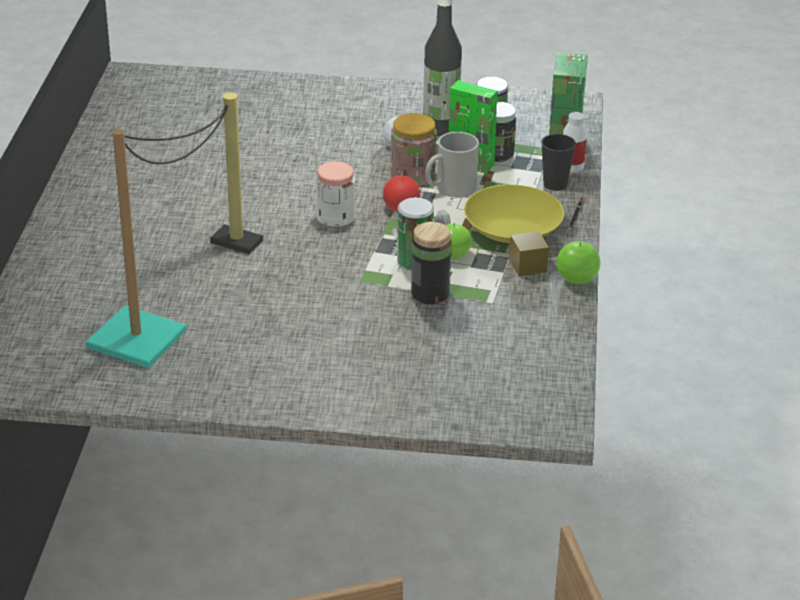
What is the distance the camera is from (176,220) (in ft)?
11.16

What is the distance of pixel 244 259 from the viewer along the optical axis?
3296mm

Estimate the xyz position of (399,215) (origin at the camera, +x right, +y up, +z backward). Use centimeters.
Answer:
(-0.1, 15.3, -321.8)

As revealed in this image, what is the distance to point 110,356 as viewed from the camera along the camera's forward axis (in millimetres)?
3050

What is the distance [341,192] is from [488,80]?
0.47m

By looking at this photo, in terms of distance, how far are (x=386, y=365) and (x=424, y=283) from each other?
19.3 cm

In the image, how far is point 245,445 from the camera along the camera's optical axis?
12.950 ft

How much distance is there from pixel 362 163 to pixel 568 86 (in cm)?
43.9

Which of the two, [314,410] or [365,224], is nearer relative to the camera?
[314,410]

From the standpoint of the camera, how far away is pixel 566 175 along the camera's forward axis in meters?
3.49

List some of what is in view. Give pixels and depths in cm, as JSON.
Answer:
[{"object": "block", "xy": [528, 253], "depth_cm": 323.8}, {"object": "cup", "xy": [557, 160], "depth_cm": 345.7}]

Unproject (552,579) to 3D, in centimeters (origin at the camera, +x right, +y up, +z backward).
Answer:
(31.0, -56.8, -361.8)

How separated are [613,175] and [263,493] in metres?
1.59

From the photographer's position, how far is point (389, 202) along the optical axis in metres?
3.40

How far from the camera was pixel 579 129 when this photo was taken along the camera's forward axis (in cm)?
351.7

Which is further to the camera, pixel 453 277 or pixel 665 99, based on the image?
pixel 665 99

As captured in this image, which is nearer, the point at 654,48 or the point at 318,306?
the point at 318,306

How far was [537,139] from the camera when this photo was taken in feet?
12.04
